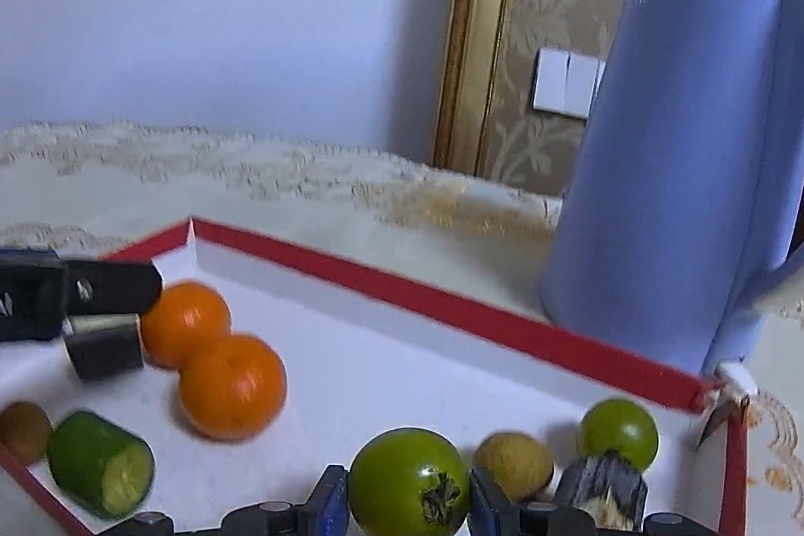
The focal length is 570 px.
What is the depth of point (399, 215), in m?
0.457
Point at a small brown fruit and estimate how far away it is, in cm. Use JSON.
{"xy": [23, 431], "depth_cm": 18.4}
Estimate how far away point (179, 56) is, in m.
0.854
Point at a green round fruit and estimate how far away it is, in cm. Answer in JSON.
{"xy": [618, 432], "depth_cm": 21.1}
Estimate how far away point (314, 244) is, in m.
0.393
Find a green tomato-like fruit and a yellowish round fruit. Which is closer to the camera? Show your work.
Green tomato-like fruit: at (407, 488), depth ~ 12.6 cm
Yellowish round fruit: at (514, 463), depth ~ 20.0 cm
Comparison: 12.6 < 20.0
Closer to the camera: green tomato-like fruit
